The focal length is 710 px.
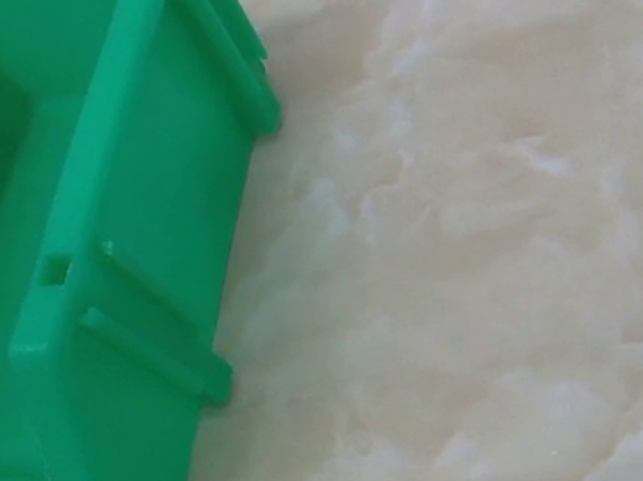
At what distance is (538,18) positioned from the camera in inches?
8.76

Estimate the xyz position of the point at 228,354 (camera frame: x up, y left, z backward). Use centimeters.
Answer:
(-3.3, 2.7, -20.1)

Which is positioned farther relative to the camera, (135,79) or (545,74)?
(545,74)

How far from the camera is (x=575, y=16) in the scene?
21.8 centimetres

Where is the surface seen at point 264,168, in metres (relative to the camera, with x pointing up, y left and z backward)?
(0.023, 0.019, -0.229)

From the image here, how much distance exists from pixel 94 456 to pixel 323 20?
0.573ft

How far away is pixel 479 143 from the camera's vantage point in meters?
0.207

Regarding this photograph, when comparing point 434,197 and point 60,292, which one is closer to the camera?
point 60,292

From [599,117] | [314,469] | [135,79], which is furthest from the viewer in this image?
[599,117]

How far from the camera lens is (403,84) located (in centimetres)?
22.7

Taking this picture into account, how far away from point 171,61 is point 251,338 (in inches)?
3.12

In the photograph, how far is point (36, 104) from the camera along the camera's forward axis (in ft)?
0.891

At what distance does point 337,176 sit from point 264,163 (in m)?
0.027

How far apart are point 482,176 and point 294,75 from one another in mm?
80

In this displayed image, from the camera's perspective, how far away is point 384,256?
20.0 cm

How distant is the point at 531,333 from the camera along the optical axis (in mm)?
177

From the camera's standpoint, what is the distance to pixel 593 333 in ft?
0.562

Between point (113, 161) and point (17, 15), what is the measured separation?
122 mm

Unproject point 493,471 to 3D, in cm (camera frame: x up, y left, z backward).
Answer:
(-5.4, -4.0, -16.4)

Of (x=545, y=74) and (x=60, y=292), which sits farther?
(x=545, y=74)

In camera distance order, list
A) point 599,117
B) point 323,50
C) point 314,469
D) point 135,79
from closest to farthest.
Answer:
1. point 135,79
2. point 314,469
3. point 599,117
4. point 323,50

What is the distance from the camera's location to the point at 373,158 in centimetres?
21.7

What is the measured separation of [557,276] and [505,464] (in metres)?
0.049
